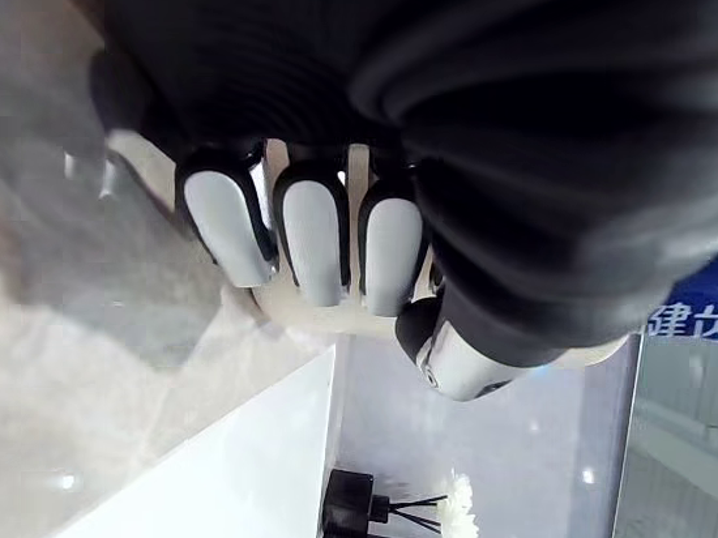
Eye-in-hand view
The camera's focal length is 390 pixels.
Estimate depth: pixel (174, 374). I need it in millimeters. Roughly is fine. About 109 mm.
Find which of pixel (157, 264) and pixel (18, 286) lies farther from the camera. Pixel (157, 264).
please estimate depth for pixel (92, 381)
I need it in millimeters. Roughly is fine. About 80 mm.
